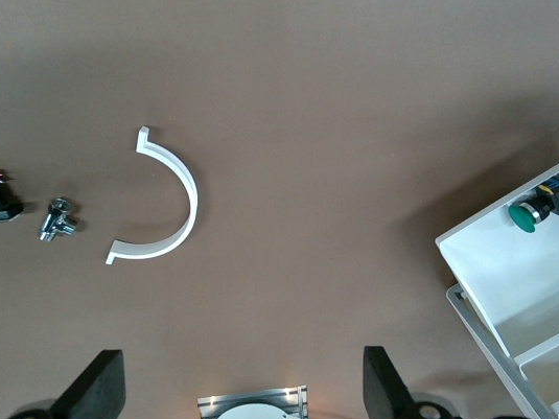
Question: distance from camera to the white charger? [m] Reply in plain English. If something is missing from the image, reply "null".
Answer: null

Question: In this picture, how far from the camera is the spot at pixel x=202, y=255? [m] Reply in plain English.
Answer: Its depth is about 0.560 meters.

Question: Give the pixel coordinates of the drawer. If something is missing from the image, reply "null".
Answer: x=540, y=283

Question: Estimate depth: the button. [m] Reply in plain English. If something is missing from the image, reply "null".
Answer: That's 0.488 meters.

